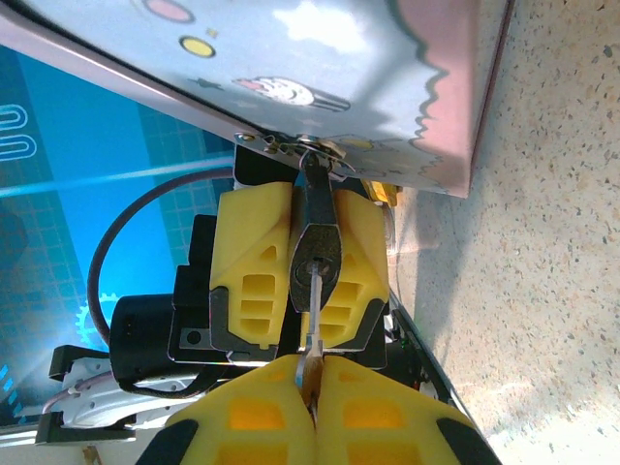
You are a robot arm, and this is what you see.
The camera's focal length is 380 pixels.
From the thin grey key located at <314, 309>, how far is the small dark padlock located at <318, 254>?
Estimated: 1.5 cm.

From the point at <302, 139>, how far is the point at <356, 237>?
Estimated: 3.4 cm.

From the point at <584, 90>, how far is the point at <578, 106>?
Estimated: 0.6 cm.

